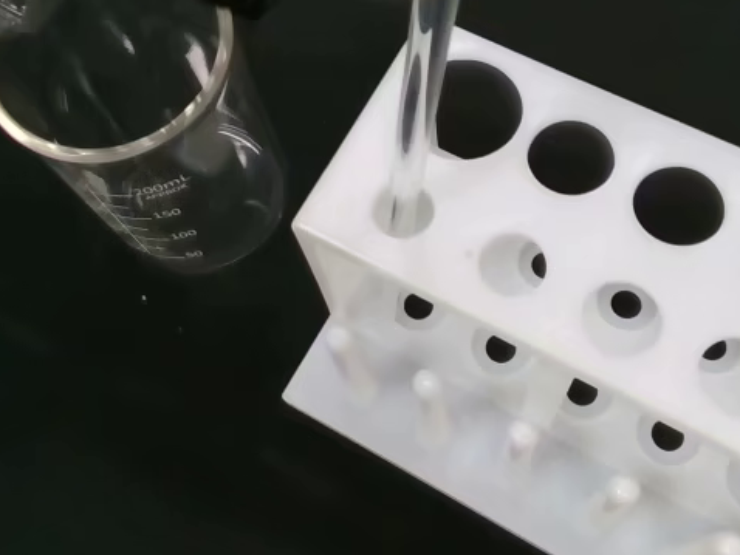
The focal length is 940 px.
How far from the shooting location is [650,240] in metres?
0.228

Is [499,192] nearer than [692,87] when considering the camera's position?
Yes

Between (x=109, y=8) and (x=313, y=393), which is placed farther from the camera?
(x=313, y=393)

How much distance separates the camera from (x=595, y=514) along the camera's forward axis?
0.846 ft

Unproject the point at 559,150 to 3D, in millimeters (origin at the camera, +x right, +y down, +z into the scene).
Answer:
(67, -45, 331)

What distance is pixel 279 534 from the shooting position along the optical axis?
298 mm

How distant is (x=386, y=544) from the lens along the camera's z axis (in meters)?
0.294

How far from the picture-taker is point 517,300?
0.226 m

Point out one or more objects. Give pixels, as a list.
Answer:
- glass rod (418, 104)

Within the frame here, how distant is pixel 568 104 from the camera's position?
24.2 centimetres

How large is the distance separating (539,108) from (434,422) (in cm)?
9.4

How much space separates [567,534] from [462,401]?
50 mm

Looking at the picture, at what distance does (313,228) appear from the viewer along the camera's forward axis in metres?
0.237

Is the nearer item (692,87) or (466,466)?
(466,466)

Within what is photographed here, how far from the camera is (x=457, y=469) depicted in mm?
296

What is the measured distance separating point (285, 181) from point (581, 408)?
12.5cm

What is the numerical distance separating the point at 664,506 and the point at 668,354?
8.5 centimetres

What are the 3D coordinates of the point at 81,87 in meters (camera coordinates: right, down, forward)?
(-0.089, -0.059, 0.294)
